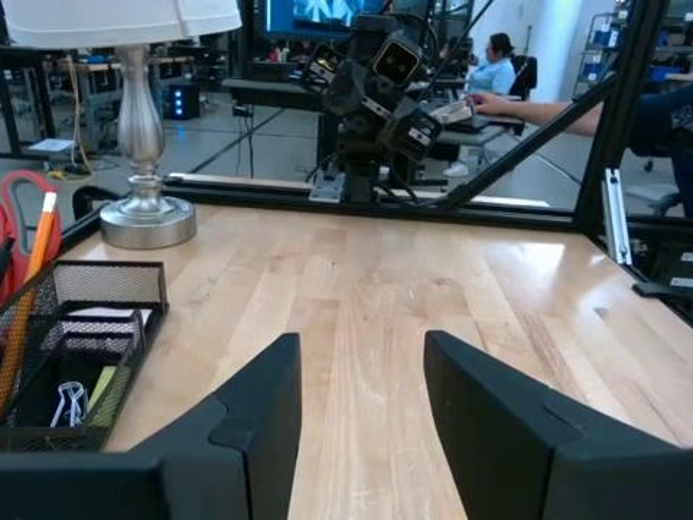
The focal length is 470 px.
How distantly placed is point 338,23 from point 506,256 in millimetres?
1052

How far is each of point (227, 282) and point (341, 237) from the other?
203 millimetres

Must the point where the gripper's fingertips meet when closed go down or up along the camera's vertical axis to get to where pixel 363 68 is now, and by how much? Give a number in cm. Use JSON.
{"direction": "up", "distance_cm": 25.0}

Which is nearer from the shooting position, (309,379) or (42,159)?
(309,379)

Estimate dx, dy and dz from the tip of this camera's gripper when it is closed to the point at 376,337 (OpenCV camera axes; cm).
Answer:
(2.4, 5.3, 33.7)

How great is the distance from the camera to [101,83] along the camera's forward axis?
4521mm

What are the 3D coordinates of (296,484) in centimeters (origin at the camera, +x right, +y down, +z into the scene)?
(-3.1, 14.0, 28.8)

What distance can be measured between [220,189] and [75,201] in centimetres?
22.6

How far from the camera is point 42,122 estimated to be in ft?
12.769

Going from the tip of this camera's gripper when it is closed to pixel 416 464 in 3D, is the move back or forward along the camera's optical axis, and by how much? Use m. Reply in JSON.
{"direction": "forward", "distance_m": 0.201}

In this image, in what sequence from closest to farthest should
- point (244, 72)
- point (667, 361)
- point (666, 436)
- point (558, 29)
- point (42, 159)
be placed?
1. point (666, 436)
2. point (667, 361)
3. point (244, 72)
4. point (42, 159)
5. point (558, 29)

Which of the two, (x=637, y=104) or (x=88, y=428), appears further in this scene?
(x=637, y=104)

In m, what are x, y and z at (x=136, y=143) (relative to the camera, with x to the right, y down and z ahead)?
(-0.263, -0.146, 0.570)

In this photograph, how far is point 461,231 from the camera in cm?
72.1

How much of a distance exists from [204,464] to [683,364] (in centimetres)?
51.5

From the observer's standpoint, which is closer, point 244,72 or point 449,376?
point 449,376

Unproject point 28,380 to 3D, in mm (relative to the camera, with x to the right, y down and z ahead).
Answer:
(-211, 80, 294)

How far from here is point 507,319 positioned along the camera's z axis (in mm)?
494

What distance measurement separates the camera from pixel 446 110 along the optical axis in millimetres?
1170

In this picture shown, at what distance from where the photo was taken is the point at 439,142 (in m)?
1.132

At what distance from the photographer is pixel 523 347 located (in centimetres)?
44.8

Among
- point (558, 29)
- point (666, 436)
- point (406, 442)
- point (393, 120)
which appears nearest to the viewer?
point (406, 442)

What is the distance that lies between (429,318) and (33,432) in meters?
0.352

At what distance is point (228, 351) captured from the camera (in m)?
0.407

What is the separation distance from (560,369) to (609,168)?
0.419m

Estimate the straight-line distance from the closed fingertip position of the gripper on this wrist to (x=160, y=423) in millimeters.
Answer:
270

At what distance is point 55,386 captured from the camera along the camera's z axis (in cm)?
32.1
